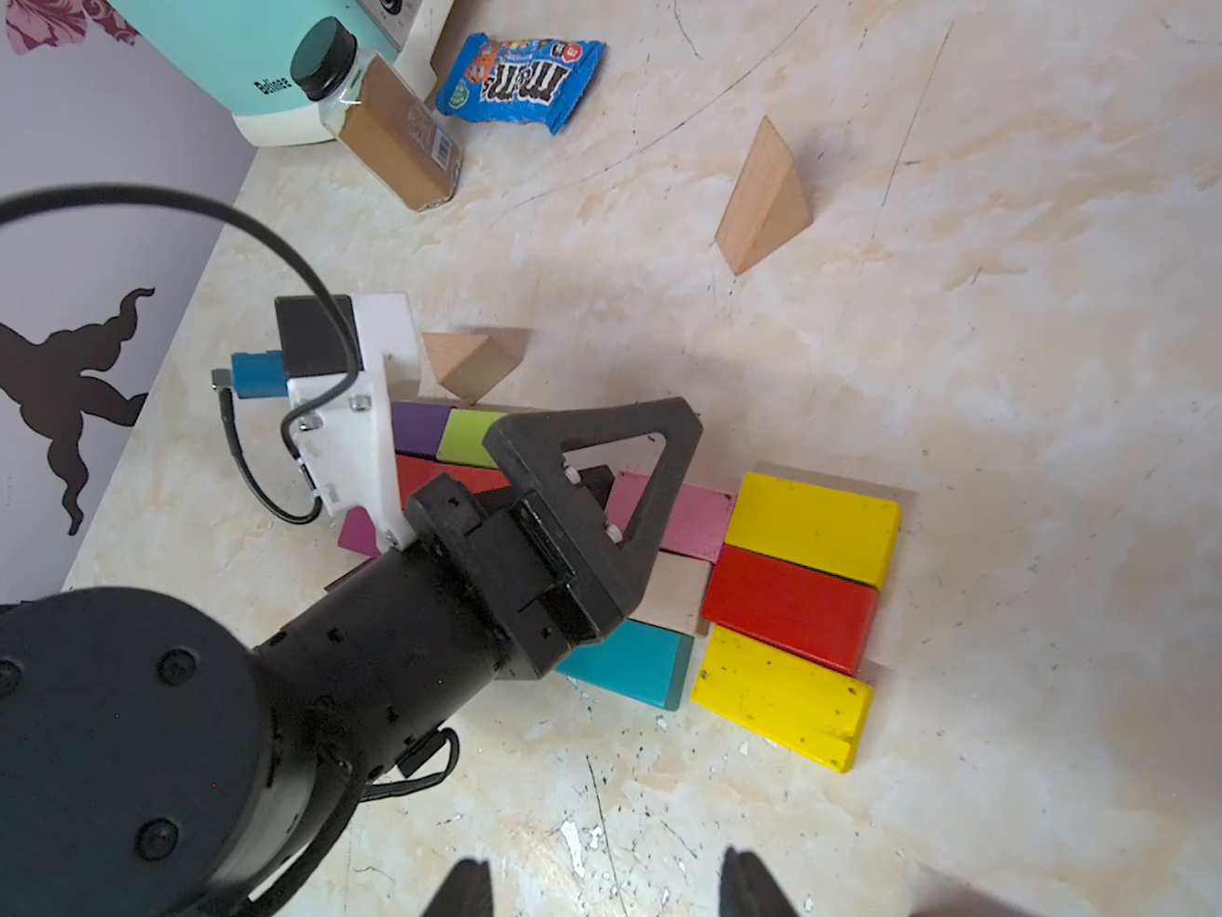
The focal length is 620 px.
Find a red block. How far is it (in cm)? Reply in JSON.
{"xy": [781, 604], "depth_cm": 24.3}
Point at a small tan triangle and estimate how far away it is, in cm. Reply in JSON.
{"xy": [467, 357], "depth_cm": 34.7}
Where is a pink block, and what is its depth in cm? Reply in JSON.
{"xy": [701, 507], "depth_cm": 27.0}
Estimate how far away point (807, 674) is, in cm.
23.2
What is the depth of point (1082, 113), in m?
0.248
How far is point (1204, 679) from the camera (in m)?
0.190
